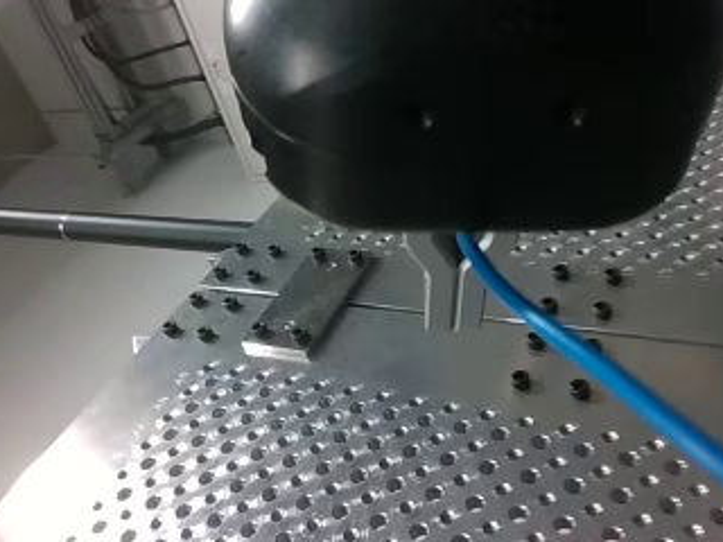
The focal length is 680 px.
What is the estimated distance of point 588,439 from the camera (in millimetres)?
316

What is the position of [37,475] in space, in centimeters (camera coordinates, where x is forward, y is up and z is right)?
(39.2, -11.4, -18.0)

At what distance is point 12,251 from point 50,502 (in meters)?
2.09

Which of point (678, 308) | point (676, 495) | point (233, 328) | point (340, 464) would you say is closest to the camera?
point (676, 495)

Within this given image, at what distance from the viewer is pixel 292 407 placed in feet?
1.25

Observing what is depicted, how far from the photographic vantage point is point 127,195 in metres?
2.28

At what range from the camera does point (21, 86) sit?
104.69 inches

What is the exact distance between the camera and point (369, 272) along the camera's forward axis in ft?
1.52

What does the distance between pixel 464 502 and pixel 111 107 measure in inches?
86.65

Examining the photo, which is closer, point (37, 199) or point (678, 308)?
point (678, 308)

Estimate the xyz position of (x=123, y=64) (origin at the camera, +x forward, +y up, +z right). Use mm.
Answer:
(2255, 654, -753)

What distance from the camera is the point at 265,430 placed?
1.232ft

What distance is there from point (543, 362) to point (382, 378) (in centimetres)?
8.9

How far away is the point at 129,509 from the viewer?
355mm

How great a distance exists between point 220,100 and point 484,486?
1.83 metres

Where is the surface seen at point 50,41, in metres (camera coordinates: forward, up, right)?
(2.066, 0.661, -0.894)

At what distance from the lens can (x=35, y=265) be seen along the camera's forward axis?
2.13 metres

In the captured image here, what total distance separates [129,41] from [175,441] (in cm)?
211.1

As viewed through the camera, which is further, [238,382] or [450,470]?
[238,382]

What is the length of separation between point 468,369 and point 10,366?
1647 mm

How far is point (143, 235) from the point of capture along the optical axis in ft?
2.19

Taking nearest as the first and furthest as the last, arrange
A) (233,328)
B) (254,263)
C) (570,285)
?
(570,285) → (233,328) → (254,263)

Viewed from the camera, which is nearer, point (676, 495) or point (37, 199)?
point (676, 495)
